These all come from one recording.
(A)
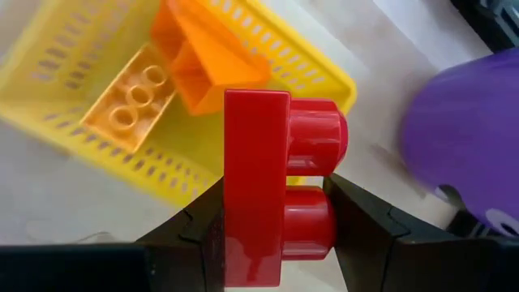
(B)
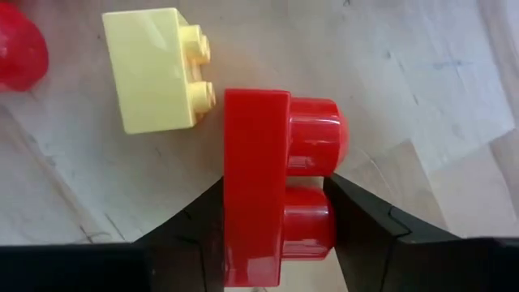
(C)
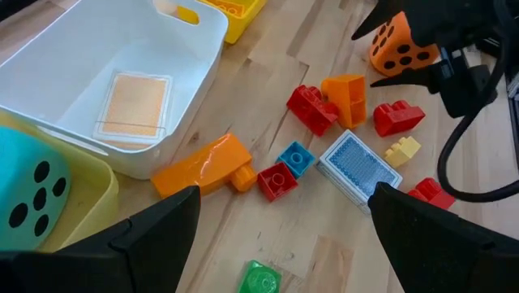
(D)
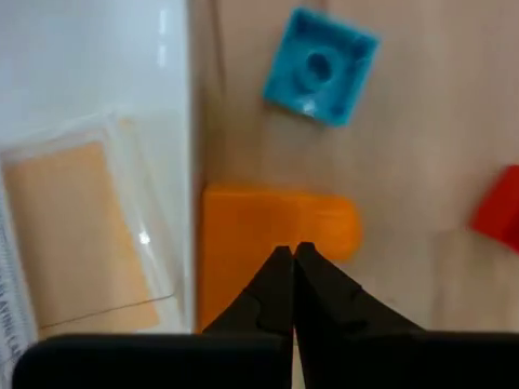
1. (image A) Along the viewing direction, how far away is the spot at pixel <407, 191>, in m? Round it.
0.25m
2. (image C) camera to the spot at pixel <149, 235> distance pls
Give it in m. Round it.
0.07m
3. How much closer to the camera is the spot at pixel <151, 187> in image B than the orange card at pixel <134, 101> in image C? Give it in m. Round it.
0.17m
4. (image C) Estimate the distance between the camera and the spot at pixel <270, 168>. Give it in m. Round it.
0.28m
